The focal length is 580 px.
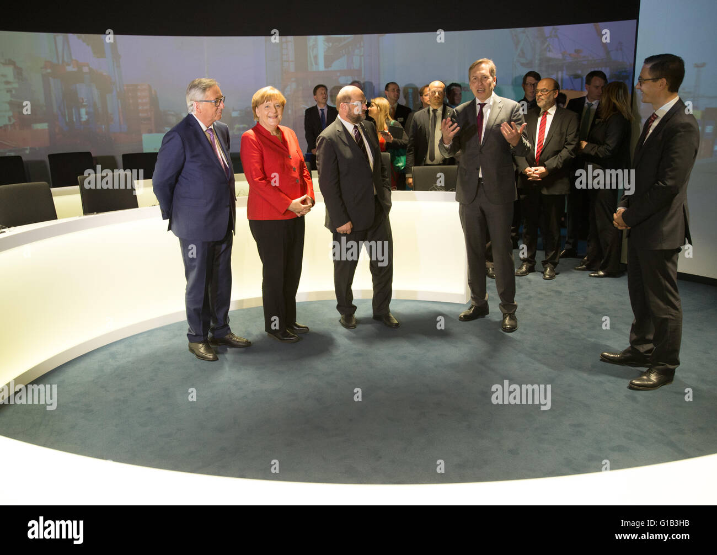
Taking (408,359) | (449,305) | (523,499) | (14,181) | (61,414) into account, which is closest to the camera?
(523,499)

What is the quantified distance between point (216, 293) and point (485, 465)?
212 cm

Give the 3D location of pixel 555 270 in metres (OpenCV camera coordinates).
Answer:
(1.89, -0.07, 5.58)

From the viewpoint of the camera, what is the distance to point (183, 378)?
3.41 meters

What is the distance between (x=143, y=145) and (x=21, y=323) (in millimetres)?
5315

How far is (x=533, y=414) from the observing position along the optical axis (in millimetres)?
2906

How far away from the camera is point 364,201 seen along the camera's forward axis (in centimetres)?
396

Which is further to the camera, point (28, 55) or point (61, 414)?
point (28, 55)

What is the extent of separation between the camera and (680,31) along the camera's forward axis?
495 cm

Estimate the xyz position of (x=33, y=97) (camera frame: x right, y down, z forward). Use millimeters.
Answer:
(-3981, -2205, 7148)

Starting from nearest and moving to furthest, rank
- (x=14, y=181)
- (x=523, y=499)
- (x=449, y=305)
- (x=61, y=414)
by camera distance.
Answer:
(x=523, y=499) < (x=61, y=414) < (x=449, y=305) < (x=14, y=181)

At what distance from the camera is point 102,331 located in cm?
391

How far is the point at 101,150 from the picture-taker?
7742 millimetres

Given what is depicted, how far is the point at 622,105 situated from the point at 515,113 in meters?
1.75

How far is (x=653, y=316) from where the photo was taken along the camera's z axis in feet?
10.1

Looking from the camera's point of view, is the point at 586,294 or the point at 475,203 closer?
the point at 475,203

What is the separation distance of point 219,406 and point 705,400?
8.17ft

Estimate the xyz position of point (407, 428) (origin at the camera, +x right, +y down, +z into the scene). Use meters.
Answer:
(0.23, 0.72, 2.78)

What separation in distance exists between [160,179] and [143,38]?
531 cm

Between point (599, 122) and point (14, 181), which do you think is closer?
point (599, 122)

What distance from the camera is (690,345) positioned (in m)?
3.73

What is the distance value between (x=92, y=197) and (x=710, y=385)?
4541 mm

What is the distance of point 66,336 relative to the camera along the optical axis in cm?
363
